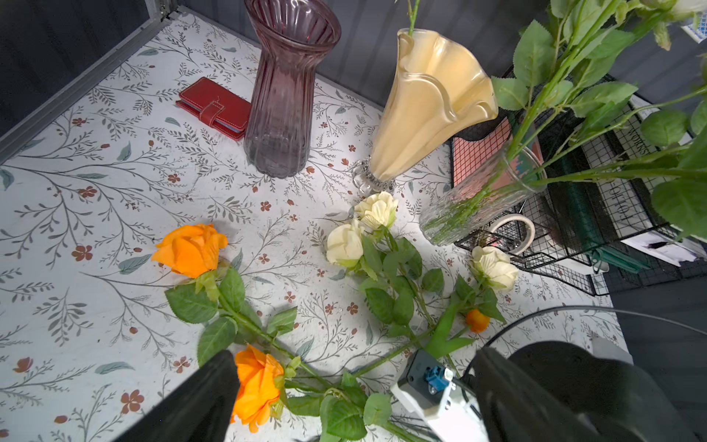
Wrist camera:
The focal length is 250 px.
> Someone behind the camera is looking at the red wallet at (210, 102). Which way should they turn their head to see the cream-yellow vase at (440, 98), right or left?
Right.
> Does the red wallet at (210, 102) fall short of being as close to the camera as the cream-yellow vase at (440, 98)?
Yes.
> Using a depth slice that isolates whichever of the cream-yellow vase at (440, 98) and the red wallet at (210, 102) is nearer, would the slice exclude the red wallet at (210, 102)?
Yes.
> Is the cream-yellow vase at (440, 98)'s center x pixel coordinate greater than the orange rose at (190, 246)'s?
Yes.
> If a printed copy of the photo were rotated by 180 degrees once, where would the orange rose at (190, 246) be, right or left?
Right.
